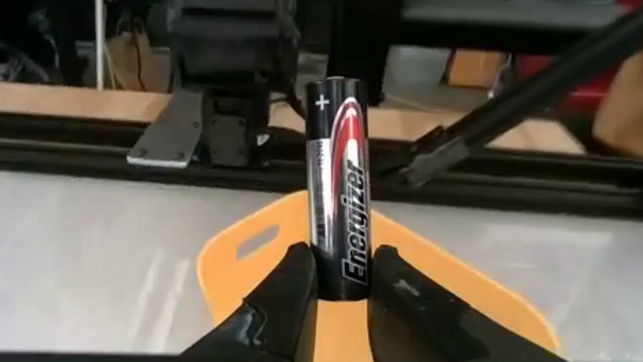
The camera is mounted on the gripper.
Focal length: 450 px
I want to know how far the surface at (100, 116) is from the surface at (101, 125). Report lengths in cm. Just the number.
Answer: 5.1
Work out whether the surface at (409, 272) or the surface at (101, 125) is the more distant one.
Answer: surface at (101, 125)
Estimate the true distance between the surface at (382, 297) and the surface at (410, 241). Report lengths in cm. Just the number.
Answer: 16.0
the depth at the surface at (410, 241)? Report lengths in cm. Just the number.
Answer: 23.9
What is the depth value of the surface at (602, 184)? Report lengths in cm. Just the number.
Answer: 39.9
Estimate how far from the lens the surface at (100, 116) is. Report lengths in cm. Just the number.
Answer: 43.5
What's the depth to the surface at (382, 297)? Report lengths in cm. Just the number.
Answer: 8.3
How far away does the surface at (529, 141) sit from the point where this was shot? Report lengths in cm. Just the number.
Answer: 48.1
